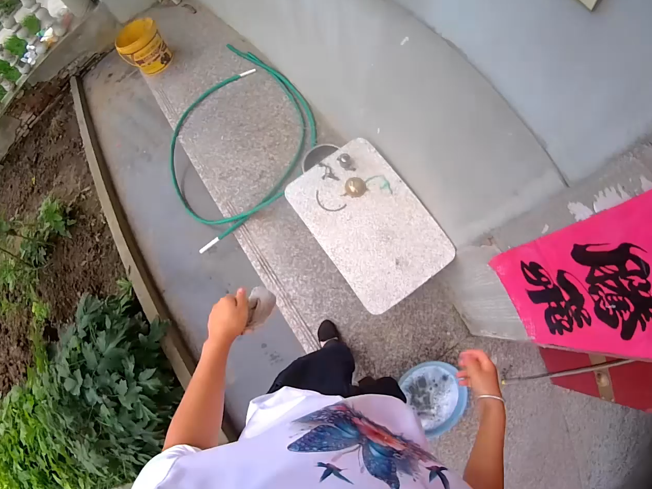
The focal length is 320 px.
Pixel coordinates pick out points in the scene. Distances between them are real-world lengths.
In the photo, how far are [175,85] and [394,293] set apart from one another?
185.9cm

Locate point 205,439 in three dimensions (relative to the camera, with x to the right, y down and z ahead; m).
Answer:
(-0.158, 0.261, 0.350)

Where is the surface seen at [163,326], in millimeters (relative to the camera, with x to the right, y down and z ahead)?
(-837, 417, 1468)

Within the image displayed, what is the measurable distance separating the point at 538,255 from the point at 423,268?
50.6 cm

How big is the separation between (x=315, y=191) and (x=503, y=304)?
801 millimetres

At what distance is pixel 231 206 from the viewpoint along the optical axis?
1566 millimetres

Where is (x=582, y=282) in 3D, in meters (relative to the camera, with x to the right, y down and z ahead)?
(0.559, 0.062, 0.521)

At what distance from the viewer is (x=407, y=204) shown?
1.17m

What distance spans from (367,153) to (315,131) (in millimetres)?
526

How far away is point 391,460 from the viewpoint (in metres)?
0.26

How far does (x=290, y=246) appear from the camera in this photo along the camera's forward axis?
1.51m

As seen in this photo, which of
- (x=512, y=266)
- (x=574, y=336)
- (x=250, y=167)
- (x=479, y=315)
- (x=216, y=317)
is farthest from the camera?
(x=250, y=167)

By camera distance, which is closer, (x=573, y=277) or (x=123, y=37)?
(x=573, y=277)

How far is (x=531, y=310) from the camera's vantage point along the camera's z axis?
79.1 cm

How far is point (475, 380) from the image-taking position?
49.4cm

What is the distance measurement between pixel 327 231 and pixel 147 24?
1.81 m

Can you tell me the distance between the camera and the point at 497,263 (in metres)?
0.87

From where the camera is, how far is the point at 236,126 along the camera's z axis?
1667 millimetres

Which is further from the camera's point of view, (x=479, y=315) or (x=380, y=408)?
(x=479, y=315)

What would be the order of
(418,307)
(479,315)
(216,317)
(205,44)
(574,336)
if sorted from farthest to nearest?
(205,44), (418,307), (479,315), (574,336), (216,317)

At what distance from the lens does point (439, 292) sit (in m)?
1.44

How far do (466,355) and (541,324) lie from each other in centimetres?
41.5

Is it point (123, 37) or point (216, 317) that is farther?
point (123, 37)
